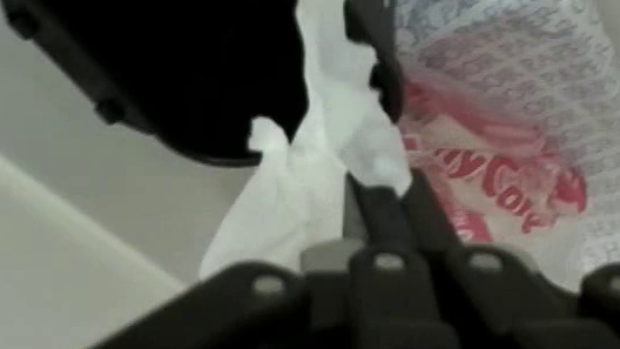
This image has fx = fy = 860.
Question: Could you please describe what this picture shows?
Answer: A black gripper is by a crumpled white piece of tissue-like material, with a dark black object behind it and clear plastic with red lettering and a pale patterned wrapper on the right.

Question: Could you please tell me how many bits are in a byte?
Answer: A byte normally has eight bits.

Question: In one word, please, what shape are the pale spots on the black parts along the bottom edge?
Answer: Oval

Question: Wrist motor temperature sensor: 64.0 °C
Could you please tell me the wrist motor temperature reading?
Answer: 64.0 °C

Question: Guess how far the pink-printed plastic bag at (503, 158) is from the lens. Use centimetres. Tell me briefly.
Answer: The pink-printed plastic bag at (503, 158) is at a depth of 51.2 centimeters.

